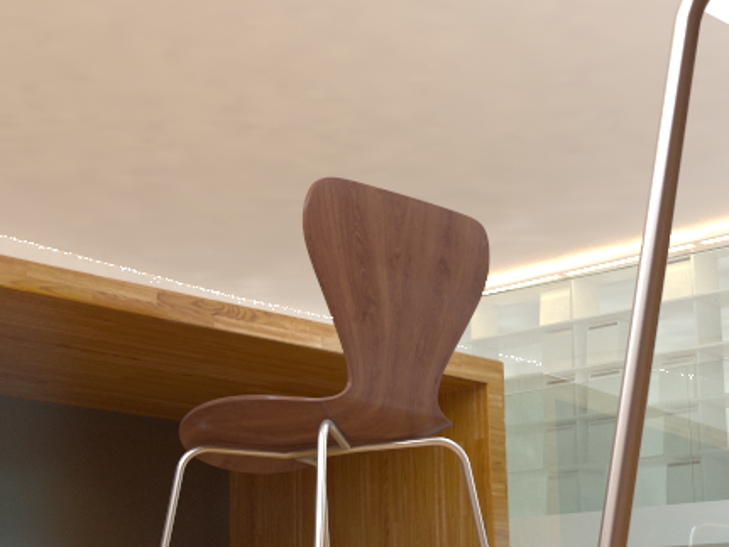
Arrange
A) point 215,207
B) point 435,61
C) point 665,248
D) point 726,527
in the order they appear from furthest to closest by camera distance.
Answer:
point 215,207, point 435,61, point 726,527, point 665,248

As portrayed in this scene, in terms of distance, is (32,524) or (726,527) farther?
(32,524)

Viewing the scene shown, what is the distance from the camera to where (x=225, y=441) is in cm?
223

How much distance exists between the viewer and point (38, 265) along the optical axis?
2.15 m

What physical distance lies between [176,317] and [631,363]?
1706mm

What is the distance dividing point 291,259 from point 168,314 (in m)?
7.99

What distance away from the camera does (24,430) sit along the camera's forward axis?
294 cm

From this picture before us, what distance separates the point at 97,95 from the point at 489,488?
17.7 feet

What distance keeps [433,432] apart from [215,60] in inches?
213

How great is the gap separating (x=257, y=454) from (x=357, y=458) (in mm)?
854

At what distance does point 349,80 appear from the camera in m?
7.63

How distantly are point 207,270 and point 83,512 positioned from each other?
7590 millimetres

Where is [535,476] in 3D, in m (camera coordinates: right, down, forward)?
(0.32, 0.39, 2.91)

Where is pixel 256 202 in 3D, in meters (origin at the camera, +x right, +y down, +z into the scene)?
(-0.67, -0.44, 9.28)

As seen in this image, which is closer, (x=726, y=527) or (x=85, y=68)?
(x=726, y=527)

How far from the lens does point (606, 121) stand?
806 centimetres

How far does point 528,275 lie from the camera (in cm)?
1079

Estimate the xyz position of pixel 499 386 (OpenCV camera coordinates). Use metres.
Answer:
(0.25, 0.22, 2.90)

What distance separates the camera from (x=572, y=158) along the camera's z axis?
854 cm

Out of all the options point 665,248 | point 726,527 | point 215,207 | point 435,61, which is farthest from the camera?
point 215,207

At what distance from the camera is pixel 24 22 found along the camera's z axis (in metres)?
7.01

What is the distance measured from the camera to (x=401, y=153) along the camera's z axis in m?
8.50

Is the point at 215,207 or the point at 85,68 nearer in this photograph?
the point at 85,68
